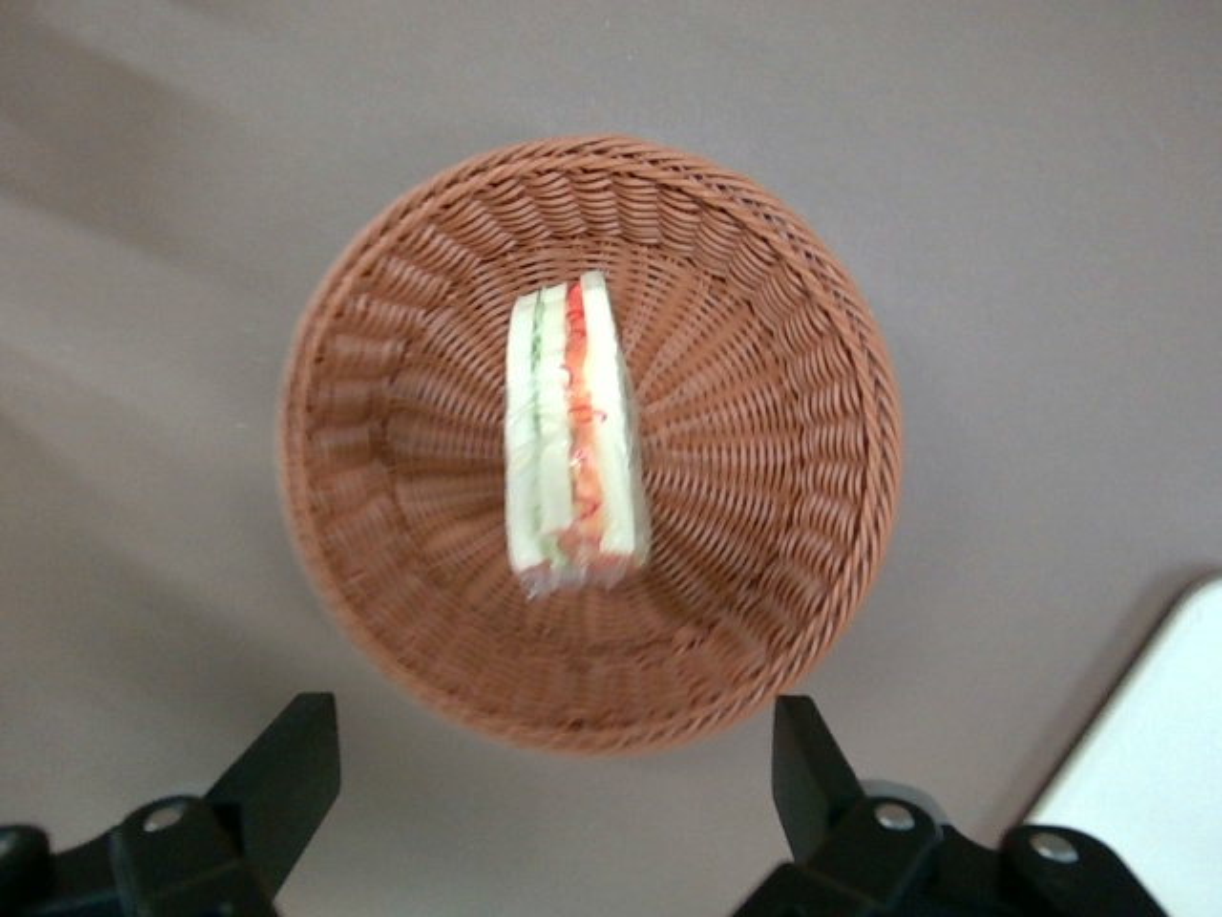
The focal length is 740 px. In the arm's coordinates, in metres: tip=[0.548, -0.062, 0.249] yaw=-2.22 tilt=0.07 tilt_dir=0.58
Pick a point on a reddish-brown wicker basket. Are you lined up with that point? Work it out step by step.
Reddish-brown wicker basket: at (757, 358)
Spot straight below the gripper: (601, 563)
Offset right in the picture ≈ 0.071 m
Offset up in the picture ≈ 0.077 m
Picture right, in the arm's axes = (cos(yaw), sin(yaw)) = (cos(-2.22), sin(-2.22)) = (-0.605, -0.797)
Picture up, in the arm's axes = (-sin(yaw), cos(yaw)) = (0.797, -0.605)
Move = offset right × picture right + offset up × picture up = 0.071 × (-0.605, -0.797) + 0.077 × (0.797, -0.605) = (0.018, -0.103) m
Goal = tip + move = (0.548, -0.062) + (0.018, -0.103) = (0.566, -0.165) m
Distance to move = √(0.018² + (-0.103)²) = 0.105 m
Lined up (within 0.02 m)? 0.105 ≥ 0.02, so no
